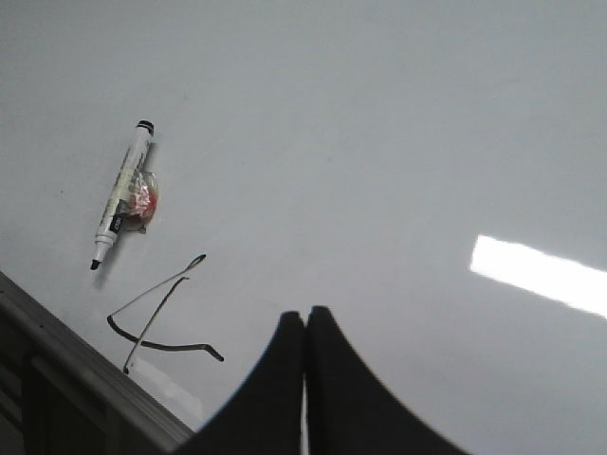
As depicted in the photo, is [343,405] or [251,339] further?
[251,339]

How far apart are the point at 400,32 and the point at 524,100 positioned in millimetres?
124

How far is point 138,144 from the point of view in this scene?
15.92 inches

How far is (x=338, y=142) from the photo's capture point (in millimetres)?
360

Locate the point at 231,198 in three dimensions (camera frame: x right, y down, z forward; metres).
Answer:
(-0.059, -0.015, 0.365)

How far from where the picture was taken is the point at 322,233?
0.325 metres

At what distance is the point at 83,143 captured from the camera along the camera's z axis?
45.6 cm

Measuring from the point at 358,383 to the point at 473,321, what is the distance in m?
0.208

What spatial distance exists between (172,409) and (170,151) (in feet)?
0.716

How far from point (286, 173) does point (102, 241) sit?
14.9 centimetres

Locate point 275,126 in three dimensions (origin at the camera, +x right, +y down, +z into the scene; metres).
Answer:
(-0.027, -0.076, 0.388)

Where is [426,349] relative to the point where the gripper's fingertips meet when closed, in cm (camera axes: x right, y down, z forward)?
(6.7, 4.4, 15.0)

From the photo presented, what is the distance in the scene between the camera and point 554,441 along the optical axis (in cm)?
22.9

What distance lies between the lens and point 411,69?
372 mm

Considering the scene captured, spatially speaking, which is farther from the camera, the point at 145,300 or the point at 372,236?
the point at 145,300

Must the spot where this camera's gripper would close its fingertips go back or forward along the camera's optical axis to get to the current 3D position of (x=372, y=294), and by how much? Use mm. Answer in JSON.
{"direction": "forward", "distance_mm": 175}

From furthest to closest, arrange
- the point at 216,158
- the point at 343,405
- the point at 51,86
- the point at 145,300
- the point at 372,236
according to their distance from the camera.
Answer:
the point at 51,86
the point at 216,158
the point at 145,300
the point at 372,236
the point at 343,405

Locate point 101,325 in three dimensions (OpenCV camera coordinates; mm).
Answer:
(-150, 79, 342)

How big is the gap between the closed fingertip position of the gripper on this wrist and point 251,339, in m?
0.194

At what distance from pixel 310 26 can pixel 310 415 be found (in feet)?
1.324

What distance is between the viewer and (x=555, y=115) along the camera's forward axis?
315mm

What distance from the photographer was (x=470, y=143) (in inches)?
12.75

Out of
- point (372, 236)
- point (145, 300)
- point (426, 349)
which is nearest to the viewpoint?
point (426, 349)

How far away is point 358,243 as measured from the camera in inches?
12.31

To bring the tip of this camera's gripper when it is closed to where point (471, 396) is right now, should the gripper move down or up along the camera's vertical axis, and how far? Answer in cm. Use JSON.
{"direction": "down", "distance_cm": 6.3}

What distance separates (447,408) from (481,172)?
15.1 centimetres

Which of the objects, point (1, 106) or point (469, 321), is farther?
point (1, 106)
